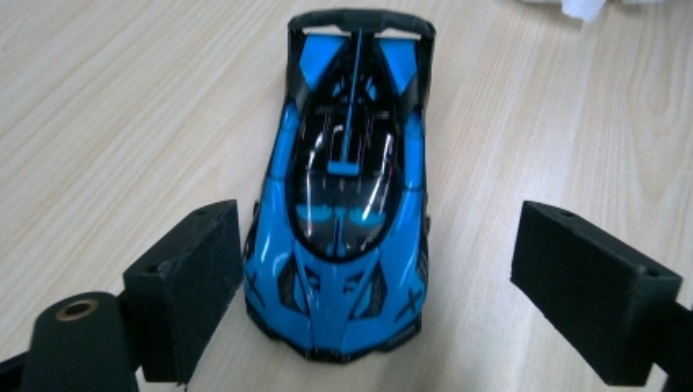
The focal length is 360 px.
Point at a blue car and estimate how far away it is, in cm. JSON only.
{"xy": [335, 250], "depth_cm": 12.7}
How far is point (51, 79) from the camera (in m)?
0.199
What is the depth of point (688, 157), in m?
0.165
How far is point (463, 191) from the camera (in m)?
0.161
